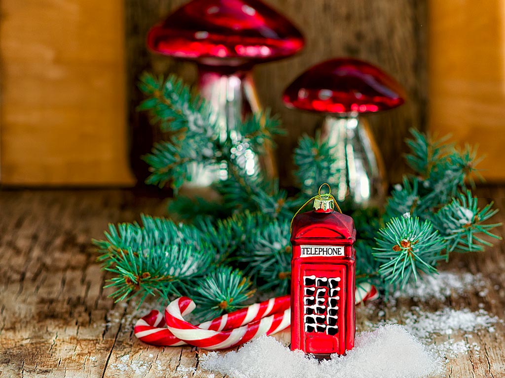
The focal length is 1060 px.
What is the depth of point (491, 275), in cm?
71.8
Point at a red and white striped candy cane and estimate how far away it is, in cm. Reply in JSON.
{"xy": [225, 323], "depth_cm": 61.1}
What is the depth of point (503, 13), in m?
0.910
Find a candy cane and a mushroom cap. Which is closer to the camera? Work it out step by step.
Candy cane: at (223, 322), depth ≈ 61.0 cm
Mushroom cap: at (343, 88), depth ≈ 69.9 cm
Depths: 61.0 < 69.9
Closer: candy cane
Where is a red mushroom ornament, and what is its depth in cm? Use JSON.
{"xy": [347, 121], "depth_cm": 75.7}
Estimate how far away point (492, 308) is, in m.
0.661
